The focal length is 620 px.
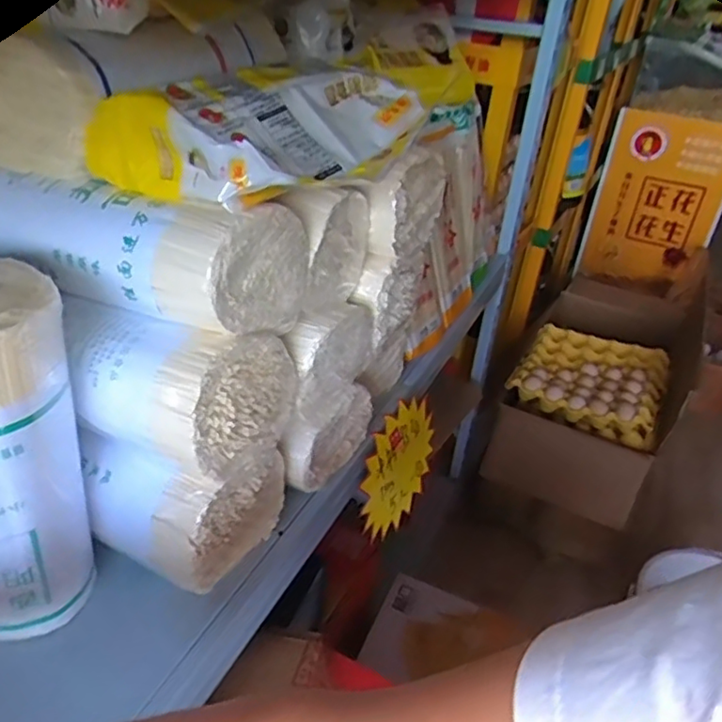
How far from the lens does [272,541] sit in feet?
1.76

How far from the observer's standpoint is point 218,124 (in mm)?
401

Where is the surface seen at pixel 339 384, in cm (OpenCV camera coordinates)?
(-1.9, 2.2, 56.0)

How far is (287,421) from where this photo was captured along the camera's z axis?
506 millimetres

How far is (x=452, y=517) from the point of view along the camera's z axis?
1305mm

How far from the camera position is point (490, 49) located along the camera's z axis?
852mm

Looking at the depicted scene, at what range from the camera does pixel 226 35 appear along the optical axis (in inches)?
19.60

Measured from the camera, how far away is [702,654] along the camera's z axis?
161 millimetres

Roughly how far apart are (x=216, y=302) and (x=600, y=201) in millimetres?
1729

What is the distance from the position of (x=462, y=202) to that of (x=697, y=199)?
1.09m

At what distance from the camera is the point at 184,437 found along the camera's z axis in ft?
1.31

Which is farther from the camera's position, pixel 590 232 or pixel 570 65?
pixel 590 232

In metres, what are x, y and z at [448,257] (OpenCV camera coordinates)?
(0.115, -0.136, 0.805)

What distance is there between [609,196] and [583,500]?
1.02m

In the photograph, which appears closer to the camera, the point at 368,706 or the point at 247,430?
the point at 368,706

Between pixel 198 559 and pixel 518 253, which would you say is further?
pixel 518 253

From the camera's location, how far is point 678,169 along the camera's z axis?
1.52 meters

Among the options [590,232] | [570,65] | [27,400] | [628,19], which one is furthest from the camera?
[590,232]

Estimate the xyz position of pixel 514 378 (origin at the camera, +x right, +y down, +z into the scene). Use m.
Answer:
(0.323, 0.037, 1.295)

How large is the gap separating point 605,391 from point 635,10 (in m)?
0.83

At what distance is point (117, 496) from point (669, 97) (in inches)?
60.04

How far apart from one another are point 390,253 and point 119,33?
271 mm

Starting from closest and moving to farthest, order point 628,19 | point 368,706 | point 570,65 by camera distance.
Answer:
1. point 368,706
2. point 570,65
3. point 628,19
